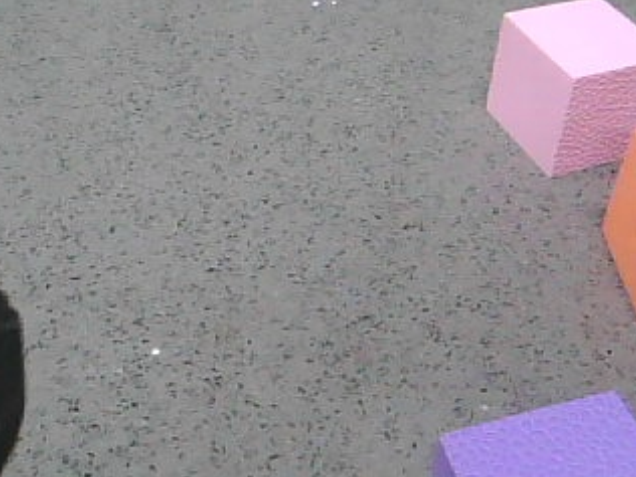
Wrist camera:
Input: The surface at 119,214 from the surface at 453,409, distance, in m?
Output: Roughly 0.170 m in a straight line.
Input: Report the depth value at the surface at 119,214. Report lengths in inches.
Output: Its depth is about 17.4 in.
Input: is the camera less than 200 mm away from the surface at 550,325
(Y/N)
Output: N
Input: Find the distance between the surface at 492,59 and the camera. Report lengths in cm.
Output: About 55.6 cm.
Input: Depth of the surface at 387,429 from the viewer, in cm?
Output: That's 36.5 cm.
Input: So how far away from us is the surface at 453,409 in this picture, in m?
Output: 0.373 m from the camera.
